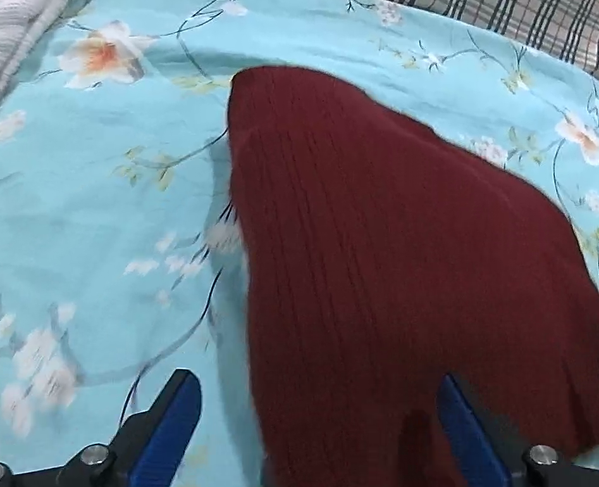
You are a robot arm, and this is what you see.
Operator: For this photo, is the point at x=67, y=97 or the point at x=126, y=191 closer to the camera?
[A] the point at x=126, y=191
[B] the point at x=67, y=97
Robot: [A]
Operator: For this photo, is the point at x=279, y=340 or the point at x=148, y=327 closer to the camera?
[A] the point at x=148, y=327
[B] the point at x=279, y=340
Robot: [B]
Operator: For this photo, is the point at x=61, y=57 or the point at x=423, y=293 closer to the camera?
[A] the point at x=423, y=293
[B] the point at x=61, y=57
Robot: [A]
